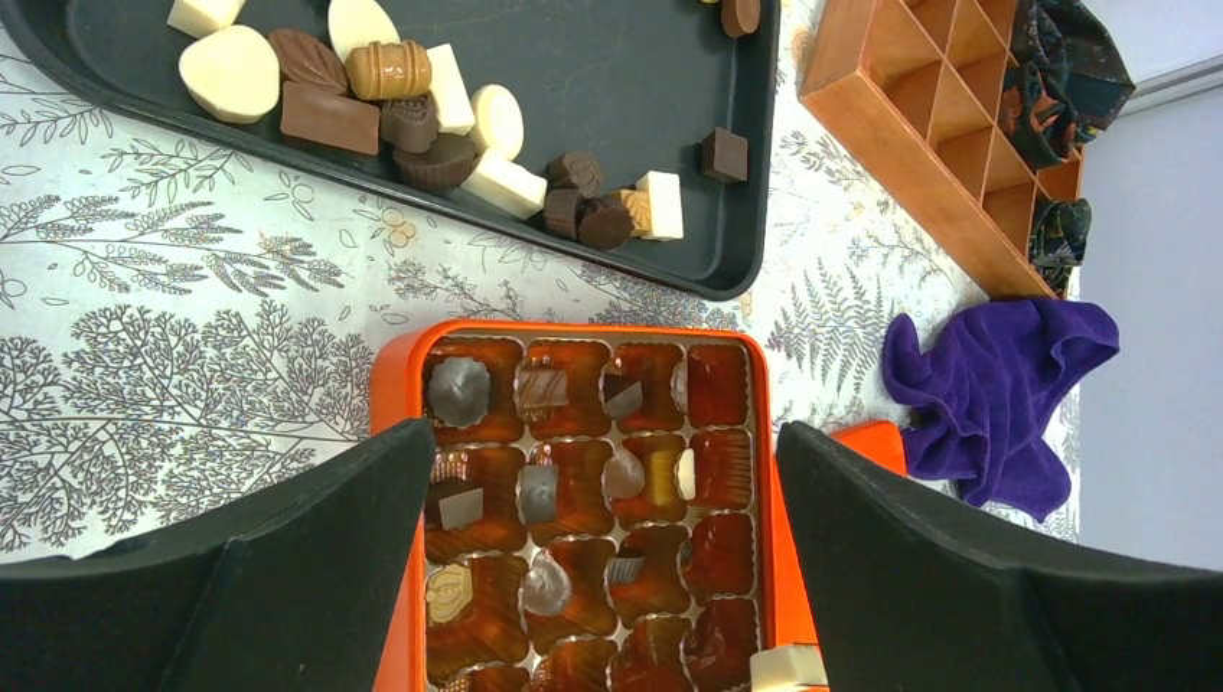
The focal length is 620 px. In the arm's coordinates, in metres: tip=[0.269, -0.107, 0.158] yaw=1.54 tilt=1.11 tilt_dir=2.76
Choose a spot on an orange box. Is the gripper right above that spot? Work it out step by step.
Orange box: pixel (398, 375)
Spot straight below the gripper: (413, 428)
Offset right in the image ≈ -0.020 m
Offset up in the image ≈ 0.019 m
Image right, in the arm's axes = (cos(yaw), sin(yaw)) = (cos(1.54), sin(1.54)) = (0.031, 1.000)
Image up, in the arm's axes = (-sin(yaw), cos(yaw)) = (-1.000, 0.031)
Move = offset right · image right + offset up · image up = -0.020 · (0.031, 1.000) + 0.019 · (-1.000, 0.031) = (-0.020, -0.019) m
Goal = tip + move = (0.269, -0.107) + (-0.020, -0.019) = (0.249, -0.126) m
Length of the move = √((-0.020)² + (-0.019)²) = 0.028 m
Lined up (within 0.02 m)? 0.028 ≥ 0.02, so no
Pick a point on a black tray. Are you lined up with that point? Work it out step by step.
Black tray: pixel (633, 87)
Spot straight below the gripper: (413, 428)
Offset right in the image ≈ 0.115 m
Offset up in the image ≈ 0.195 m
Image right, in the arm's axes = (cos(yaw), sin(yaw)) = (cos(1.54), sin(1.54)) = (0.031, 1.000)
Image up, in the arm's axes = (-sin(yaw), cos(yaw)) = (-1.000, 0.031)
Move = offset right · image right + offset up · image up = 0.115 · (0.031, 1.000) + 0.195 · (-1.000, 0.031) = (-0.191, 0.121) m
Goal = tip + move = (0.269, -0.107) + (-0.191, 0.121) = (0.078, 0.014) m
Length of the move = √((-0.191)² + 0.121²) = 0.226 m
Lined up (within 0.02 m)? 0.226 ≥ 0.02, so no
